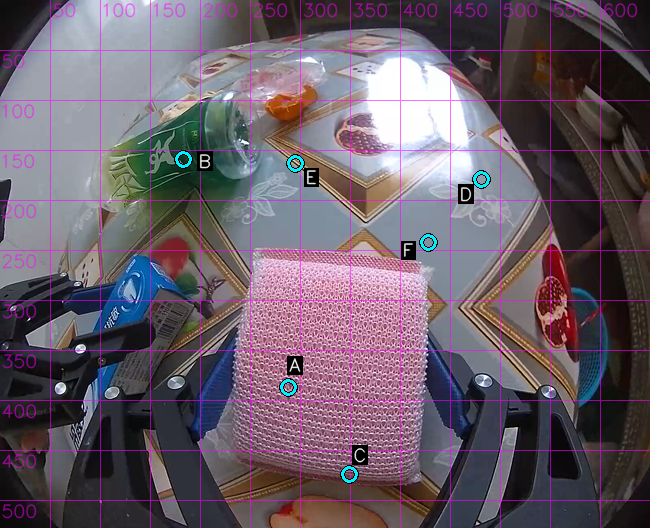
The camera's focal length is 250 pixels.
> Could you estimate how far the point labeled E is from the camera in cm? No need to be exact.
The estimated depth of the point labeled E from the camera is 18 centimeters.
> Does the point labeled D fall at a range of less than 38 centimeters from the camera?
yes
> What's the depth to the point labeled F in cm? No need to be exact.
The point labeled F appears at a camera distance of 14 centimeters.
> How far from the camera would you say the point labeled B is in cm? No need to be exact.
Seen from the camera, the point labeled B lies at a depth of 14 centimeters.
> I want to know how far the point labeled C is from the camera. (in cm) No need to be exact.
From the lens, the point labeled C is about 7 centimeters away.
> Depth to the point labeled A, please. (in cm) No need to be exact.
From where the picture was taken, the point labeled A is about 9 centimeters away.
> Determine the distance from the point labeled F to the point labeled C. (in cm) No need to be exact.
The segment joining the point labeled F and the point labeled C has a length of 13 centimeters.
